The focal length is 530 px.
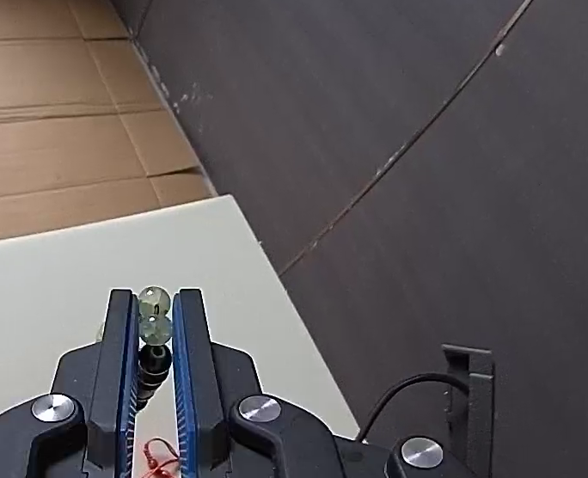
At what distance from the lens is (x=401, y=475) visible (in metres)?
0.073

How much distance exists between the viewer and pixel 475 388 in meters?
0.269

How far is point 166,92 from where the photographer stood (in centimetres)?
120.1

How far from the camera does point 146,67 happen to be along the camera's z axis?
1233mm

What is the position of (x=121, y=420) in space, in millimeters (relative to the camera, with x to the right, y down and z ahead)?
(-26, 30, 79)

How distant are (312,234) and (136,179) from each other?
1.241 ft

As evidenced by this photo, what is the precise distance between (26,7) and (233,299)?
3.670 ft

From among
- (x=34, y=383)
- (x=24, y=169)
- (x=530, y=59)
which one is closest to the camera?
(x=34, y=383)

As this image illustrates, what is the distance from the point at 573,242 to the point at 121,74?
1.037 meters

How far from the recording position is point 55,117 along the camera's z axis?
3.299 feet

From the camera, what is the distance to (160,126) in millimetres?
1147

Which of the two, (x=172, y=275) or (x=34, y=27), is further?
(x=34, y=27)

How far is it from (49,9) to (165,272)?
1.087 m

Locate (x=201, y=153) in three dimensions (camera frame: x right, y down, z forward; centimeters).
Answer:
(-20.2, -18.8, 114.3)

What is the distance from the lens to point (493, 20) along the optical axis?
0.625m

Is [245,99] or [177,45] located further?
[177,45]

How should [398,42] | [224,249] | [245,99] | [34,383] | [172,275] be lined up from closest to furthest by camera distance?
[34,383] → [172,275] → [224,249] → [398,42] → [245,99]

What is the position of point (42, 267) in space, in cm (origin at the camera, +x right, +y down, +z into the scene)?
(-19.6, 2.6, 38.4)

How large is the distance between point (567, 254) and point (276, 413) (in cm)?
64.9

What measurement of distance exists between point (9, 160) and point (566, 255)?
3.120 ft

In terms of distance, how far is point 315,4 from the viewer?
83.1 cm

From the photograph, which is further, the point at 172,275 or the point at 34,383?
the point at 172,275

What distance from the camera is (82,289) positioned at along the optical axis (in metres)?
0.395
